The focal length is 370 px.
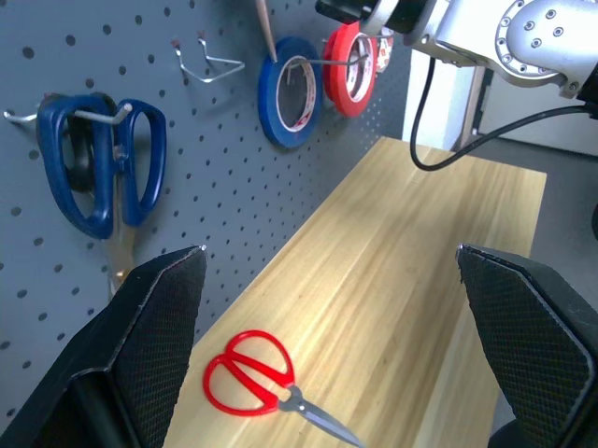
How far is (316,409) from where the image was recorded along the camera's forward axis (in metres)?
0.318

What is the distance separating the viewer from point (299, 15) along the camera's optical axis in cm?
35.9

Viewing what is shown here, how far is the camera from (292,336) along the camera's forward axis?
0.373 metres

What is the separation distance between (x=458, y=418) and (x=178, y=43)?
0.368 m

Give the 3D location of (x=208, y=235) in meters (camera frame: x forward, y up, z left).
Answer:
(0.357, -0.011, 0.086)

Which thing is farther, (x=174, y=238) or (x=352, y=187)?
(x=352, y=187)

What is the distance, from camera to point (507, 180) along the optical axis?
55.5 cm

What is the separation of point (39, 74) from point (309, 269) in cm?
31.7

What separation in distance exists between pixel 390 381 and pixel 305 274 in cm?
15.0

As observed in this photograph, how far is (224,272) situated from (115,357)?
0.339 m

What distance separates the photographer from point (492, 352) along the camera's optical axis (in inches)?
3.36

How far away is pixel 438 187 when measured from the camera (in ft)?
1.810

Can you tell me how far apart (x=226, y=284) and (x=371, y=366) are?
172mm

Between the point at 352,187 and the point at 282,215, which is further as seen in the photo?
the point at 352,187

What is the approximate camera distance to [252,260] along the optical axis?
16.70 inches

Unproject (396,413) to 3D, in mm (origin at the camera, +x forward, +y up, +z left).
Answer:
(310, -162, -85)

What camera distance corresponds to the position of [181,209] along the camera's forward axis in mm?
310

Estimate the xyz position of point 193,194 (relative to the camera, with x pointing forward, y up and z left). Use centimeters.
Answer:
(31.8, 2.6, 9.0)

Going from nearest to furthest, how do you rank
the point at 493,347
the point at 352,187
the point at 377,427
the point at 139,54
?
the point at 493,347
the point at 139,54
the point at 377,427
the point at 352,187

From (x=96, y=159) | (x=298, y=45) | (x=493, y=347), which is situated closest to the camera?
(x=493, y=347)

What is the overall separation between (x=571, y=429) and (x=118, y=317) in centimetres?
8.1

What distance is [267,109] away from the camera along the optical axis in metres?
0.340

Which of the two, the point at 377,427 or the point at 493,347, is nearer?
the point at 493,347
